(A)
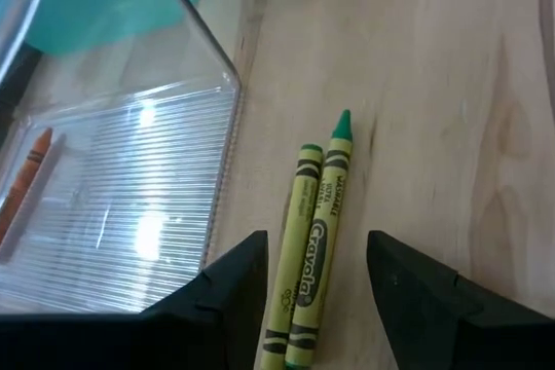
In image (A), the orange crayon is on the left.
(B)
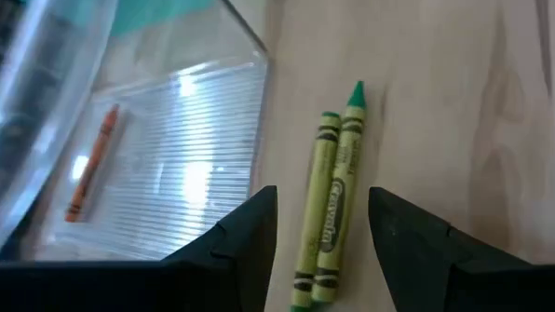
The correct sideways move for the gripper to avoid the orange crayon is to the right.
